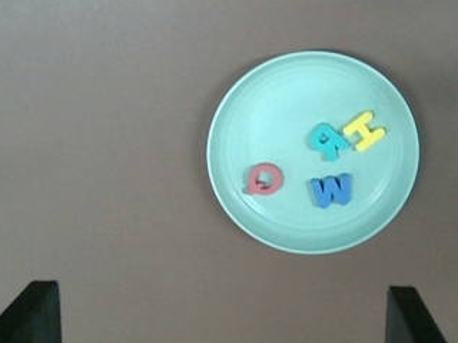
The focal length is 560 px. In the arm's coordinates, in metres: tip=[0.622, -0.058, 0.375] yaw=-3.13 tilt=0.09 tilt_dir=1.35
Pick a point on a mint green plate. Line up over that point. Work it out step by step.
Mint green plate: at (265, 119)
Where the gripper would land: (256, 101)
Gap right in the picture ≈ 0.009 m
Gap up in the picture ≈ -0.018 m
Picture right, in the arm's axes = (cos(yaw), sin(yaw)) = (cos(-3.13), sin(-3.13)) = (-1.000, -0.012)
Picture up, in the arm's axes = (-sin(yaw), cos(yaw)) = (0.012, -1.000)
Move = gap right × picture right + gap up × picture up = 0.009 × (-1.000, -0.012) + (-0.018) × (0.012, -1.000) = (-0.009, 0.018) m
New position = tip + move = (0.622, -0.058) + (-0.009, 0.018) = (0.613, -0.040) m
Length of the move = √((-0.009)² + 0.018²) = 0.02012 m
Lined up already (within 0.02 m)? 0.02012 ≥ 0.02, so no
